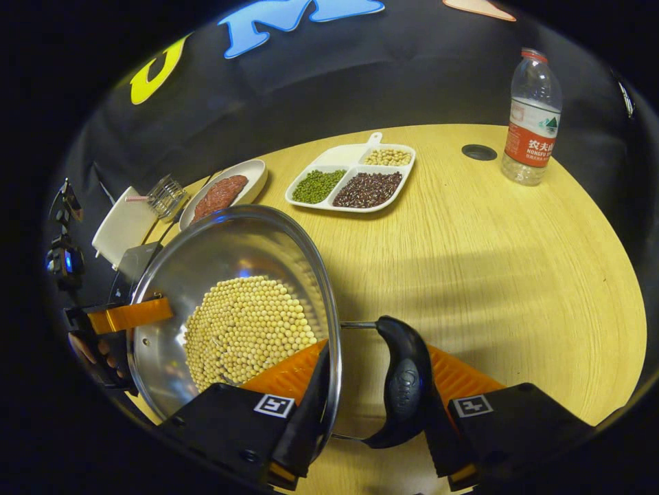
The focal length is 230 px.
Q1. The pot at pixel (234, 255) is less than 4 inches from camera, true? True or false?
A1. false

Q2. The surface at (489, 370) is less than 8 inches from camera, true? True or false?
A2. true

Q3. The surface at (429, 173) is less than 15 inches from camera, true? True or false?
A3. true

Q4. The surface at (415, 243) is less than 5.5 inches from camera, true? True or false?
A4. false

